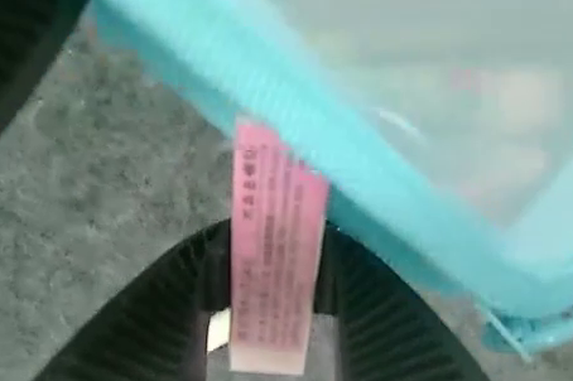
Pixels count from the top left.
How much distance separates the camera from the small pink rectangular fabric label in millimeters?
approximately 126 mm
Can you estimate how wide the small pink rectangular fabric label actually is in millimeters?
approximately 19 mm
